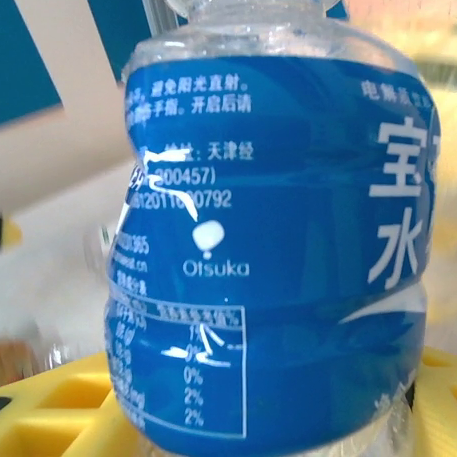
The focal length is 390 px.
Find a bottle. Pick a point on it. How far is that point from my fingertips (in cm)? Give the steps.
Where the fingertips would meet: at (284, 357), depth ~ 9.4 cm
Bottle: at (266, 306), depth ~ 5.8 cm
Ahead = object depth - fingertip depth = 5.8 - 9.4 = -3.6 cm
Right of the fingertips ~ -0.3 cm
Down from the fingertips ~ -2.1 cm
Total distance = sqrt(ahead**2 + right**2 + down**2) = sqrt((-3.6)**2 + (-0.3)**2 + (-2.1)**2) = 4.2 cm
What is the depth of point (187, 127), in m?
0.059
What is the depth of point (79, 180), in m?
0.808
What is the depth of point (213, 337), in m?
0.058
